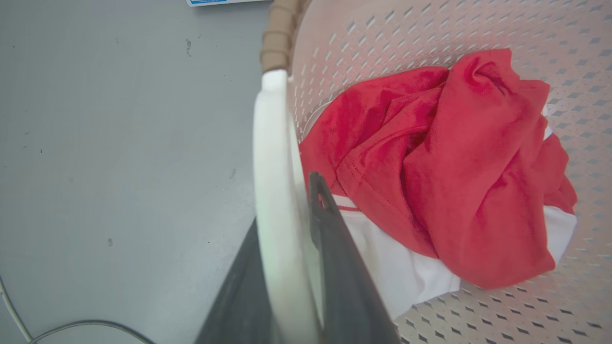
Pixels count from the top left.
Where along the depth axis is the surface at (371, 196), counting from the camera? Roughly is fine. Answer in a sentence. The surface at (371, 196) has a depth from the camera of 21 cm.
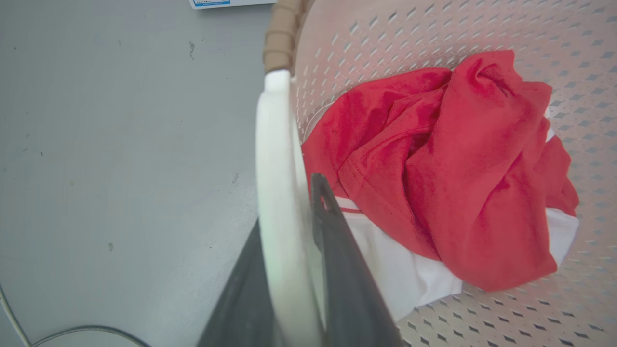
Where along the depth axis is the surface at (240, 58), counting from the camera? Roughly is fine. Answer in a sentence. The surface at (240, 58) has a depth from the camera of 50 cm.
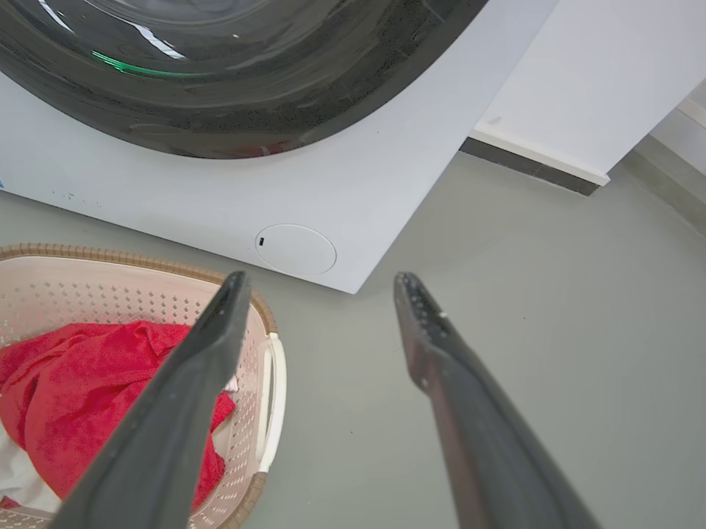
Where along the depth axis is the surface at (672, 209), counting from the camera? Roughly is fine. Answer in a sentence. The surface at (672, 209) has a depth from the camera of 130 cm.
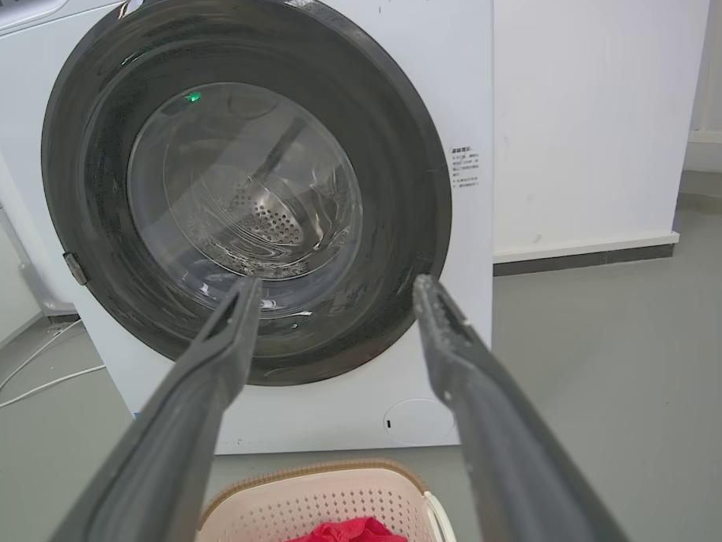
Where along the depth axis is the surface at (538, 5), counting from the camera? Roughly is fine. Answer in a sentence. The surface at (538, 5) has a depth from the camera of 86 cm.
